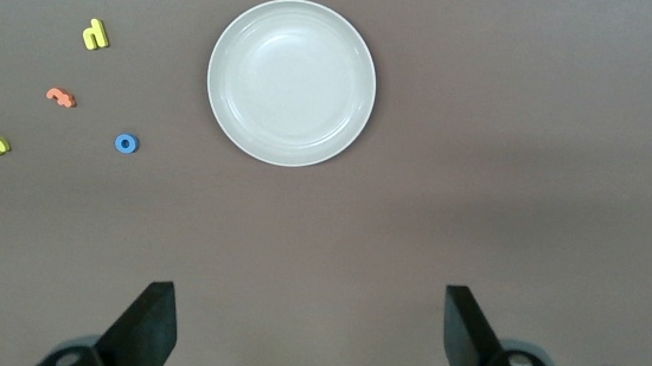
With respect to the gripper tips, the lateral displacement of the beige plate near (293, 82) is 1.9 in left.
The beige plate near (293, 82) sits 22.1 in from the camera.
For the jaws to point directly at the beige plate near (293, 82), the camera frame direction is up.
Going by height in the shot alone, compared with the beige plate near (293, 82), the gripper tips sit lower.
